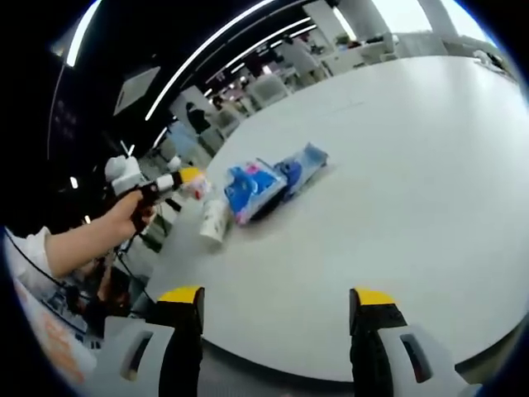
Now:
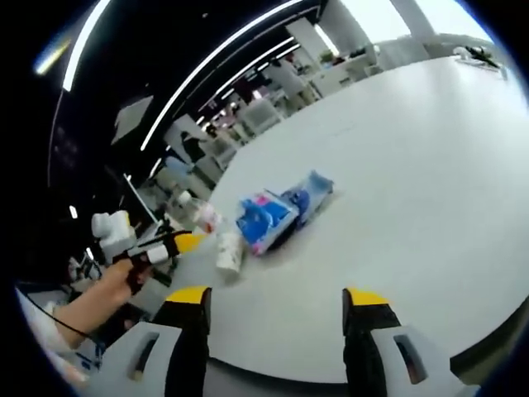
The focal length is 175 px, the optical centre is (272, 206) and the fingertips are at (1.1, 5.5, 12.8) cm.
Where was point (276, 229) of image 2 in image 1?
[260, 198]
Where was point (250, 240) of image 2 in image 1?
[235, 209]
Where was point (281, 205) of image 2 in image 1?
[270, 174]
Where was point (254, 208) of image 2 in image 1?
[242, 175]
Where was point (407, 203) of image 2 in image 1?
[405, 187]
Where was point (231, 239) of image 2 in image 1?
[217, 207]
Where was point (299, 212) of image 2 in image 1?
[287, 182]
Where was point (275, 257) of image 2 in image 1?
[258, 228]
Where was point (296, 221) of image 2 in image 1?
[283, 192]
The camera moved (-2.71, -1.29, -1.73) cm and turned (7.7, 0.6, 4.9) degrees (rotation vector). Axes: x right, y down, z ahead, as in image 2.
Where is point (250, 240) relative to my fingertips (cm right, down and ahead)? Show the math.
Match in image 1: (235, 209)
Lens distortion: small
With the camera's turn undone = (235, 209) rotated by (-7.7, -0.6, -4.9) degrees = (234, 236)
Parallax in x = 234 − 250 = -16 px
Pixels from centre = 234 − 272 = -38 px
Depth = (focal length × move right − pixels from centre × move ahead) ÷ parallax = (175 × (-2.71) − (-38) × (-1.73)) ÷ (-16) = (-474.25 − 65.74) ÷ (-16) = -539.99 ÷ (-16) = 33.7 cm
Right of the camera ≈ -4.4 cm
Down from the camera ≈ 6.7 cm
From the fingertips = (right, down, depth) − fingertips = (-4.4, 6.7, 33.7) − (1.1, 5.5, 12.8) = (-5.5, 1.2, 20.9) cm
Between the fingers? no
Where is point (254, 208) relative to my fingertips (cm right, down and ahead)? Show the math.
Match in image 1: (242, 175)
Lens distortion: small
With the camera's turn undone = (242, 175) rotated by (-7.7, -0.6, -4.9) degrees = (239, 201)
Parallax in x = 239 − 254 = -15 px
Pixels from centre = 239 − 272 = -33 px
Depth = (focal length × move right − pixels from centre × move ahead) ÷ parallax = (175 × (-2.71) − (-33) × (-1.73)) ÷ (-15) = (-474.25 − 57.09) ÷ (-15) = -531.34 ÷ (-15) = 35.4 cm
Right of the camera = (x − centre x) × depth ÷ focal length = (254 − 272) × 35.4 ÷ 175 = -3.6 cm
Down from the camera = (y − centre y) × depth ÷ focal length = (208 − 206) × 35.4 ÷ 175 = 0.4 cm
From the fingertips = (right, down, depth) − fingertips = (-3.6, 0.4, 35.4) − (1.1, 5.5, 12.8) = (-4.7, -5.1, 22.6) cm
Between the fingers? no
